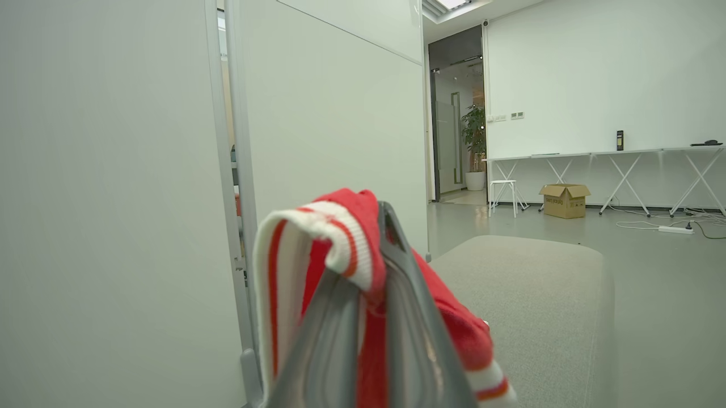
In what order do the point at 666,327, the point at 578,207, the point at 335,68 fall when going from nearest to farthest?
the point at 335,68, the point at 666,327, the point at 578,207

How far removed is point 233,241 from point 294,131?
0.370 metres

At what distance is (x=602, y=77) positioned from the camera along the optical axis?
9.864ft

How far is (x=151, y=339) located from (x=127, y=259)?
191mm

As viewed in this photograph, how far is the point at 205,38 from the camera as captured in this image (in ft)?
2.189

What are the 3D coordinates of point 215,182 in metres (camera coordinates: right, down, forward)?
(-0.373, -0.033, 0.698)

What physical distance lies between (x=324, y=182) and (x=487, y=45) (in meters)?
3.867

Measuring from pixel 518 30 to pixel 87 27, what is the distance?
13.974 ft

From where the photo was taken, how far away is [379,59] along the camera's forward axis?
45.79 inches

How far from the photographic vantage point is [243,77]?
73.6 cm

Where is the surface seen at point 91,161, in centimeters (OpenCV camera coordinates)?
(-52.9, -6.5, 51.8)

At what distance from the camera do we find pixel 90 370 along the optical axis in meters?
0.514

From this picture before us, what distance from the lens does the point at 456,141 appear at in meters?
4.992

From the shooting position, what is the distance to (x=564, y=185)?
10.158 ft

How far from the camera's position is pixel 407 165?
1.339 meters

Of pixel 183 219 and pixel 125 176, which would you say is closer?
pixel 125 176

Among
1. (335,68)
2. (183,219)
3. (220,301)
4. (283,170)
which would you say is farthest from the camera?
(335,68)

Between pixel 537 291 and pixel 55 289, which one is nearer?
pixel 55 289

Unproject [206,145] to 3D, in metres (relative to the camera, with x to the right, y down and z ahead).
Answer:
(-0.386, -0.123, 0.677)

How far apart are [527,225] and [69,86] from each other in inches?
134.37

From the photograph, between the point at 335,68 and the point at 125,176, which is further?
the point at 335,68

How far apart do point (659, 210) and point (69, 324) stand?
179.59 inches

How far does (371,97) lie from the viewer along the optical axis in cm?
113.4
